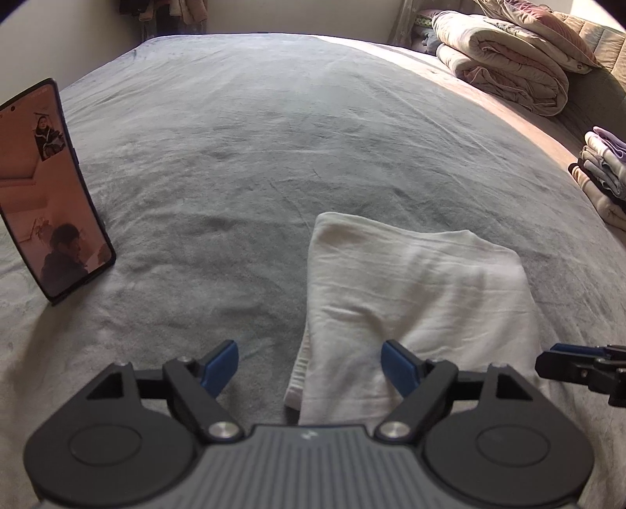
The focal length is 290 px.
the depth at the point at (536, 379)? Roughly is fine. Answer: 152 mm
the depth at the grey bedspread located at (243, 165)? Roughly is fine. Answer: 289 mm
the depth at the point at (383, 255)? Roughly is fine. Answer: 192 mm
the depth at the point at (483, 211)? Roughly is fine. Answer: 283 mm
the depth at the point at (177, 371)? Roughly is fine. Answer: 85 mm
the depth at the point at (99, 137)? Roughly is fine. Answer: 336 mm
Estimate the distance from the camera to the point at (352, 246). Roughly is fine. Answer: 191 mm
How far does the camera sit from the point at (476, 264)? Roughly is fine. Answer: 207 mm
